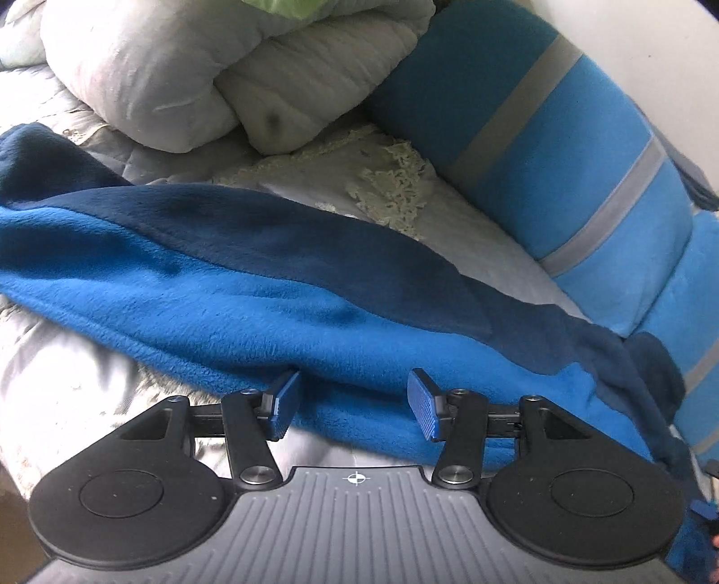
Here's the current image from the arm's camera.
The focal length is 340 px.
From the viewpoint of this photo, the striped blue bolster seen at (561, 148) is 35.4 centimeters away.
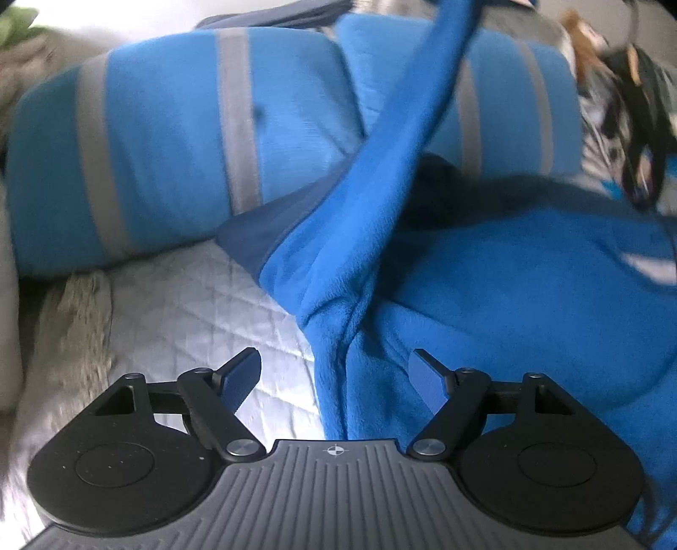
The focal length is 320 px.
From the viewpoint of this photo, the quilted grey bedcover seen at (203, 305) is 32.3 centimeters away.
